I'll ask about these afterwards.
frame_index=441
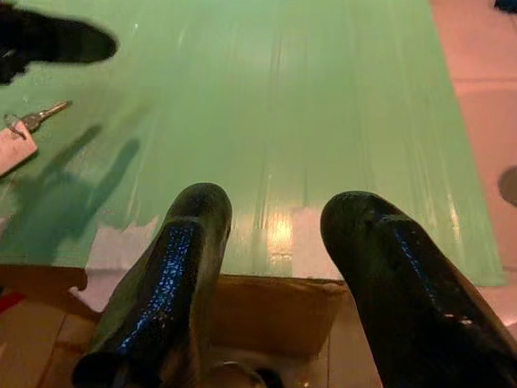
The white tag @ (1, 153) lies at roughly 31.9 centimetres from the camera.
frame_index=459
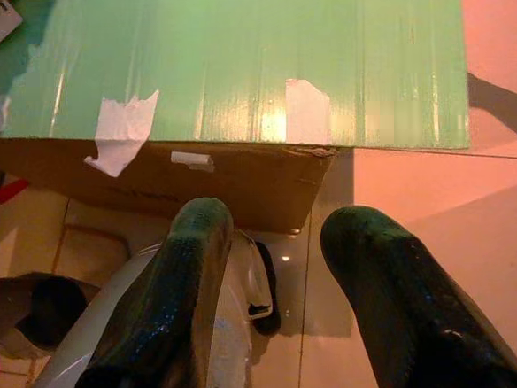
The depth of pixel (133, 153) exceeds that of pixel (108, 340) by 21.0 centimetres.
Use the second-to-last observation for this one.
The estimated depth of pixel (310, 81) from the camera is 32.7 centimetres.
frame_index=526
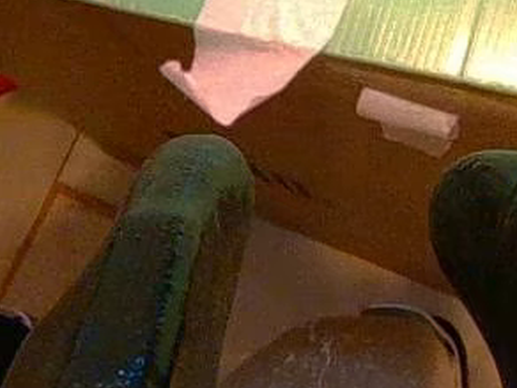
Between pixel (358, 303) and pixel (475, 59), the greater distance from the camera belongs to pixel (358, 303).
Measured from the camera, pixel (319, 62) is 21.9 centimetres away.
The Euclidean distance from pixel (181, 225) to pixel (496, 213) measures 3.7 centimetres.
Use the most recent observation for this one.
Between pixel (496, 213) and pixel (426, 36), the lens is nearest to pixel (496, 213).
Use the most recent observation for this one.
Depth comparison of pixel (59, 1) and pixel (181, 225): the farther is pixel (59, 1).
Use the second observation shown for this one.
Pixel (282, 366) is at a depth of 66.1 centimetres.
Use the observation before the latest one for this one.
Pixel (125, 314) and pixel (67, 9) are 33.7 centimetres apart.
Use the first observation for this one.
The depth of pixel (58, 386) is 72.0 centimetres.
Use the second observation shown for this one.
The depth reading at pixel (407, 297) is 6.4 centimetres.
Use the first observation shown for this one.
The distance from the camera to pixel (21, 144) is 32.1 centimetres.
